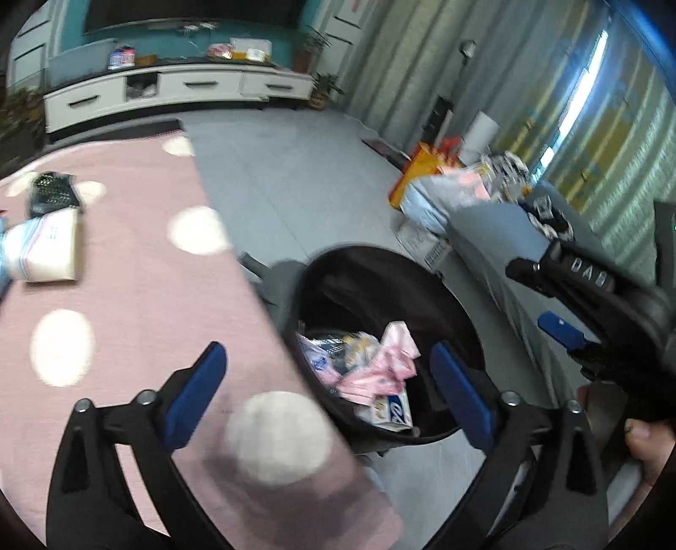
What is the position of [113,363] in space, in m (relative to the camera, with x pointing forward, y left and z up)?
(0.130, 0.153, -0.064)

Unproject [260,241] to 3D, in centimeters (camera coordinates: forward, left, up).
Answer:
(81.8, 22.0, 10.2)

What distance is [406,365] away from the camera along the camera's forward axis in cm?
27.7

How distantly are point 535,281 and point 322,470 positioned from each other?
0.18 metres

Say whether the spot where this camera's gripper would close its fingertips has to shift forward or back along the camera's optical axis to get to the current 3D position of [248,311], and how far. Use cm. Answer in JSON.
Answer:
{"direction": "forward", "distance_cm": 6.8}

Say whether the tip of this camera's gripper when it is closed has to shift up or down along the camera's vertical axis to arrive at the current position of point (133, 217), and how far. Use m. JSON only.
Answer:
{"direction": "up", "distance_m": 0.093}

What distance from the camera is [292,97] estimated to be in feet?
5.55

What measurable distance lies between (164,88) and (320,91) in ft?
4.44

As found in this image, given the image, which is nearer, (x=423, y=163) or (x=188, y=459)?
(x=188, y=459)

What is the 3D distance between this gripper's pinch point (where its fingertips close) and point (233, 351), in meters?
0.08

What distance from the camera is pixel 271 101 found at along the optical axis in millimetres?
1677

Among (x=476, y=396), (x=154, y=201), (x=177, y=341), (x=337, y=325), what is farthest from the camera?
(x=337, y=325)

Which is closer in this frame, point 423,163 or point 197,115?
point 423,163

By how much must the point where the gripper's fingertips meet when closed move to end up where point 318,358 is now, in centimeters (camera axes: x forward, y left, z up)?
(16.8, 1.1, -6.6)

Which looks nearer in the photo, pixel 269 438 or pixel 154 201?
pixel 269 438

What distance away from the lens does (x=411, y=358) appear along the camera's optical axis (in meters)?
0.28

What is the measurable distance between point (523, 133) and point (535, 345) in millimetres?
1464

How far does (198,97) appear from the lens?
127.4 cm

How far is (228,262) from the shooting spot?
8.72 inches

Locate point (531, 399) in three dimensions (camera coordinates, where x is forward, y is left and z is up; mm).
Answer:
(495, -572, -354)

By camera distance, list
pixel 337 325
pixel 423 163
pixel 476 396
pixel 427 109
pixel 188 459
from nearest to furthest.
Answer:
pixel 476 396
pixel 188 459
pixel 337 325
pixel 423 163
pixel 427 109

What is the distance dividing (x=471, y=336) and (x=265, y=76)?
1.98 metres

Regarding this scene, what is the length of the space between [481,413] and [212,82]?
1.93 metres

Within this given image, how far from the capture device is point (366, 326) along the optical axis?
36.8cm

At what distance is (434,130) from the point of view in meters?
1.40

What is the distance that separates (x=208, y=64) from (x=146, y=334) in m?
1.80

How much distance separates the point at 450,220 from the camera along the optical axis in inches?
24.19
